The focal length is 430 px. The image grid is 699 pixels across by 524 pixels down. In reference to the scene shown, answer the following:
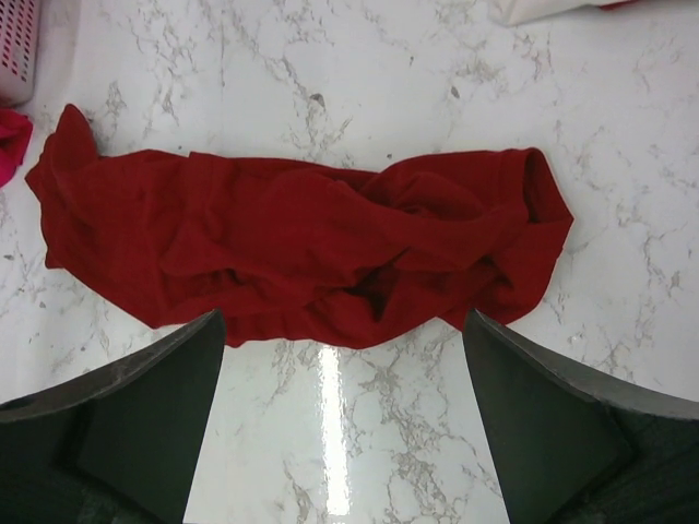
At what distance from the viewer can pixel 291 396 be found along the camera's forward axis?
37.0 cm

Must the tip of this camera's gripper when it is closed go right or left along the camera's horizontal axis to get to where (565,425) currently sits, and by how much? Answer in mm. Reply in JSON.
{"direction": "right", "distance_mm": 43}

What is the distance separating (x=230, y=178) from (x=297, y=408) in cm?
21.6

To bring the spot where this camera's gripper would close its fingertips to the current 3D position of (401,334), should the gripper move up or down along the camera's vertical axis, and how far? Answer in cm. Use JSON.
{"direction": "down", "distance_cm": 3.3}

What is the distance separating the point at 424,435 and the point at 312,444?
0.308ft

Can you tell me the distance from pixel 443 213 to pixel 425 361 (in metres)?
0.119

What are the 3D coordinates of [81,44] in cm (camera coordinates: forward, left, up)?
(54.5, 34.4, 28.3)

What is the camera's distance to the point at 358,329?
32.4 cm

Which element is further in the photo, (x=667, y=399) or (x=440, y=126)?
(x=440, y=126)

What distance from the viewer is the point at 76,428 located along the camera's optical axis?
0.069 m

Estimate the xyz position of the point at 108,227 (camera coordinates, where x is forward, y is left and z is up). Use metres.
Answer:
(0.450, 0.254, 0.038)

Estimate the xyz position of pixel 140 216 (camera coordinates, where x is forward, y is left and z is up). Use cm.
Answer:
(43.1, 21.0, 4.7)

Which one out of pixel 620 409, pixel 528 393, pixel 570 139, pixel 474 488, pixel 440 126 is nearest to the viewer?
pixel 620 409

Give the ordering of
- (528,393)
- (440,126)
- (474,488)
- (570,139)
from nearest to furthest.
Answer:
(528,393) < (474,488) < (570,139) < (440,126)

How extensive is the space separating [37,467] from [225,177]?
1.176 feet

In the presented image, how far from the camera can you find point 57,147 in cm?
45.6

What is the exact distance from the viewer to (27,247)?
0.504 metres

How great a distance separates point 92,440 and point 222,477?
1.140 ft

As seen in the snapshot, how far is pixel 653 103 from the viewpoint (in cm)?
32.6

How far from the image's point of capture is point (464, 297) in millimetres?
320

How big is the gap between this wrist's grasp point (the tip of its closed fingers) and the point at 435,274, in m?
0.187

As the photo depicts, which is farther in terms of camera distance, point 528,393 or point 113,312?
point 113,312

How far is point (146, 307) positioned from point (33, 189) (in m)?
0.246

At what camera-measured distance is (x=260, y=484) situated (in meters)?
0.364

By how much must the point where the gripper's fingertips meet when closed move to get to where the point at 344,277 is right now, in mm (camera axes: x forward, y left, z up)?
(186, 0, 9)

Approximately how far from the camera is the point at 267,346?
0.386 metres

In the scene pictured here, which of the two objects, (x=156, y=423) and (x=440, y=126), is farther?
(x=440, y=126)
